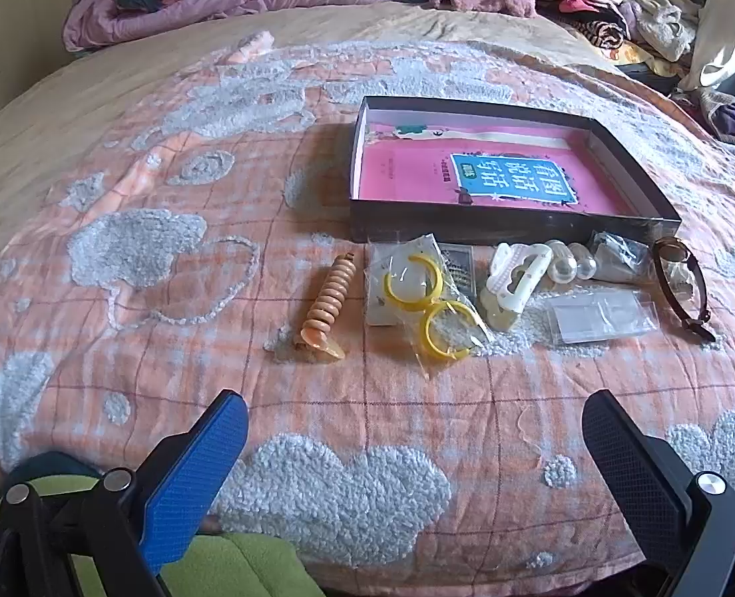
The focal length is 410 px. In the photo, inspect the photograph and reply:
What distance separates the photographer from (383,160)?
405 mm

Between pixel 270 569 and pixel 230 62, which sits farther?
pixel 230 62

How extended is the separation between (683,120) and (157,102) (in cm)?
98.2

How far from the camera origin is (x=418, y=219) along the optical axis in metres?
0.303

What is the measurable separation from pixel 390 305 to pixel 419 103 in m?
0.302

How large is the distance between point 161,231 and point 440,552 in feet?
1.072

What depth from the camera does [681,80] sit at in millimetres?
1216

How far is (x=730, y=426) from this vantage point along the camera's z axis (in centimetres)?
20.5

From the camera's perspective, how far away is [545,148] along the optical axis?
1.453 ft

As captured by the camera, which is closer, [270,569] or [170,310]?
[270,569]

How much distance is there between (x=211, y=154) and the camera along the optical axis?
0.425 meters

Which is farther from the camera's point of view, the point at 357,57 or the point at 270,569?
the point at 357,57

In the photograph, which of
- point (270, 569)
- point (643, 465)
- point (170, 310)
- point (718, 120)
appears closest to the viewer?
point (643, 465)

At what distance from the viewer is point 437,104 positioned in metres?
0.452

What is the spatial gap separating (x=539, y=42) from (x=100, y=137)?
110.7 centimetres

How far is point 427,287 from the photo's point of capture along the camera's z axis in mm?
257

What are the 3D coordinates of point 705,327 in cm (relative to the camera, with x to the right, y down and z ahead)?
(28.0, 2.8, 25.7)

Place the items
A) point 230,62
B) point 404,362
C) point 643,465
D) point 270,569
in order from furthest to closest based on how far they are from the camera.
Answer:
point 230,62 → point 404,362 → point 270,569 → point 643,465

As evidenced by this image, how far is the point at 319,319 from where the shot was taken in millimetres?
267

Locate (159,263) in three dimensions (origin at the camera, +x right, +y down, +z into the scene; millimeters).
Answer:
(-174, -27, 310)

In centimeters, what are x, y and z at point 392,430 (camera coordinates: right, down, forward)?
(1.3, 7.6, 22.8)

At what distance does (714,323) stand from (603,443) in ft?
0.933

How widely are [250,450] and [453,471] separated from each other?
0.116 metres
